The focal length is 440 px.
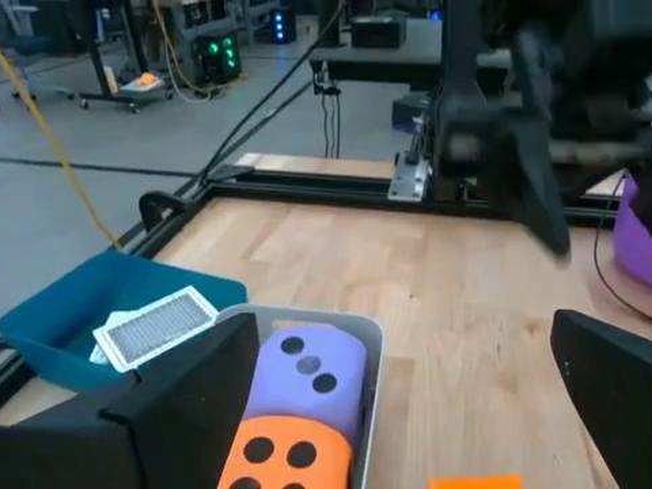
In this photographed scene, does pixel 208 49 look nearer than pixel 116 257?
No

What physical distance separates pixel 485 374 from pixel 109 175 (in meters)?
3.083

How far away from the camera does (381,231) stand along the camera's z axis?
612mm

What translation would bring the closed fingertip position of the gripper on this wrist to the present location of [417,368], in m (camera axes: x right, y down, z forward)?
(0.067, 0.096, 0.296)

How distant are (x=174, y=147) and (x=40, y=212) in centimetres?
104.9

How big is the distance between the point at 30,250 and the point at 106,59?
3.347 meters

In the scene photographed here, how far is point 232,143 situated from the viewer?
11.181ft

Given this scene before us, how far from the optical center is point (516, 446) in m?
0.332

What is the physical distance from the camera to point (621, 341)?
7.9cm

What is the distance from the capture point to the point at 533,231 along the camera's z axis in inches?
8.99

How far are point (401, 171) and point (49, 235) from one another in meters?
2.278

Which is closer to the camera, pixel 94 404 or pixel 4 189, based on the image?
pixel 94 404

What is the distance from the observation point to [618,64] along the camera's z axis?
0.227 m

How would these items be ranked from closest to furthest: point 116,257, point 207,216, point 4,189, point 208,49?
point 116,257 < point 207,216 < point 4,189 < point 208,49

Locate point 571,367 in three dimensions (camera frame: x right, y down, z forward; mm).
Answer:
(55, 27, 93)

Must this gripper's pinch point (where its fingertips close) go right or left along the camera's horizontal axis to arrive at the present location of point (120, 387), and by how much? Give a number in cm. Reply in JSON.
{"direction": "left", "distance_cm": 5.1}

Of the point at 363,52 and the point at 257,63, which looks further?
the point at 257,63

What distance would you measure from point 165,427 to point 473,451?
0.326m

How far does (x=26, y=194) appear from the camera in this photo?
280.9cm

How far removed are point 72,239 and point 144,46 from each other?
3081 millimetres

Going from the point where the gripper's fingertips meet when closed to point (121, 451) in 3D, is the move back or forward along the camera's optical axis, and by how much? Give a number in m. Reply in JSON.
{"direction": "back", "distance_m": 0.049}

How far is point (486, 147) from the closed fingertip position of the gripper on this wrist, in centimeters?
18.2

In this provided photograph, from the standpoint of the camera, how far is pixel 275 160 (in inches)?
32.37

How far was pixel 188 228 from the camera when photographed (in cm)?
64.4

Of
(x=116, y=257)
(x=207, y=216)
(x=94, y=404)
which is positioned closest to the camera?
(x=94, y=404)

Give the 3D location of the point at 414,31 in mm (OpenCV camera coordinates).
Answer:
(227, -539, 1101)

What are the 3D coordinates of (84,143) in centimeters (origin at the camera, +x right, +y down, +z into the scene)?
(-183.9, -77.5, 351.7)
